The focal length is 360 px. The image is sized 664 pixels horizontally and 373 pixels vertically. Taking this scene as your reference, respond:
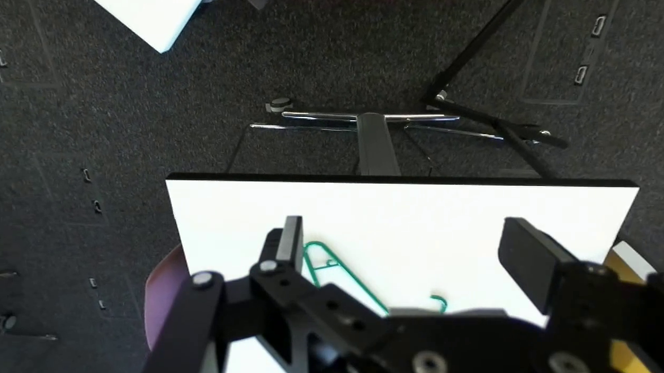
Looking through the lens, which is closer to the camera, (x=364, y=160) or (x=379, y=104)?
(x=364, y=160)

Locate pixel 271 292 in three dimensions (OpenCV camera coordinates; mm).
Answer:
(-17, 30, 103)

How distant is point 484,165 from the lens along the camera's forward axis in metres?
1.373

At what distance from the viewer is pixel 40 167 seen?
56.32 inches

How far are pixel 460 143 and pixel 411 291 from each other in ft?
2.627

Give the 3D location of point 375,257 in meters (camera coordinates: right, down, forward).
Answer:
(0.078, 0.128, 0.650)

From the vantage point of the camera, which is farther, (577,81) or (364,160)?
(577,81)

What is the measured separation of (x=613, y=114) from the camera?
1.272 m

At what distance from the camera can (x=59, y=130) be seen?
1.352 meters

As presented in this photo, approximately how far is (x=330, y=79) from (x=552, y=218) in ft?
2.779

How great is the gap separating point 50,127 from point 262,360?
1218mm

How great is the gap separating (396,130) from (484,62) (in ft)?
1.174

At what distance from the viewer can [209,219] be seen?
2.022 feet

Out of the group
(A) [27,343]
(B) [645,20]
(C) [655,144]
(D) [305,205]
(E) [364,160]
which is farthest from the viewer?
(A) [27,343]

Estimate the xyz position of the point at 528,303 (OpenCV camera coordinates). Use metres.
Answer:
(0.374, 0.224, 0.695)

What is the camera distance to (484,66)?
1.205m

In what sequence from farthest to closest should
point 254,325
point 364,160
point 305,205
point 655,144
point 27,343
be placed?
point 27,343 → point 655,144 → point 364,160 → point 305,205 → point 254,325

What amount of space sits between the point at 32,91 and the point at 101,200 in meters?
0.466

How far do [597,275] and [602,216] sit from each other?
0.607 meters

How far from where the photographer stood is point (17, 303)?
1825 millimetres

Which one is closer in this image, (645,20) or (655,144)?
(645,20)

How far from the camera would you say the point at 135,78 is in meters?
1.248

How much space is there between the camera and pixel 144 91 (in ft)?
4.163
